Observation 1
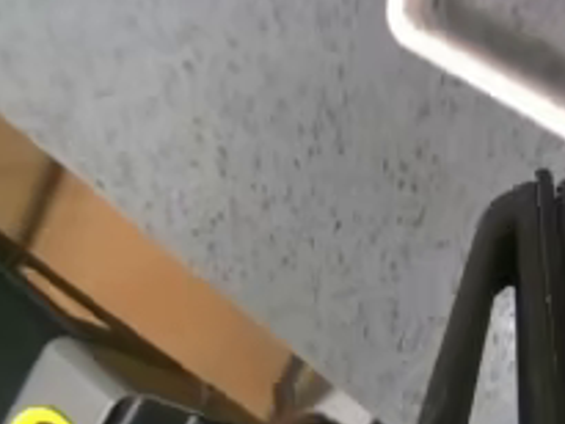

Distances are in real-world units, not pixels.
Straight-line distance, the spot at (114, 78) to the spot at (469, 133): 7 inches.
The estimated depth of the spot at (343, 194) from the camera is 15 inches.
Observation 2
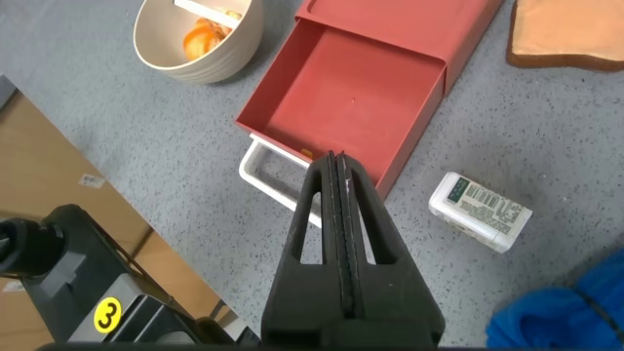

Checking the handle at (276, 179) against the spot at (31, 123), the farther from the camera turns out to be the spot at (31, 123).
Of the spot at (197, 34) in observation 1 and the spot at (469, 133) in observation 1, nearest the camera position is the spot at (469, 133) in observation 1.
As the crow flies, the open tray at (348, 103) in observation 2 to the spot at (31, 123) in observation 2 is 39 inches.
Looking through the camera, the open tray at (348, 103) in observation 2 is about 16 inches away.
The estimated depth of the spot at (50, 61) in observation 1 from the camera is 18 inches.
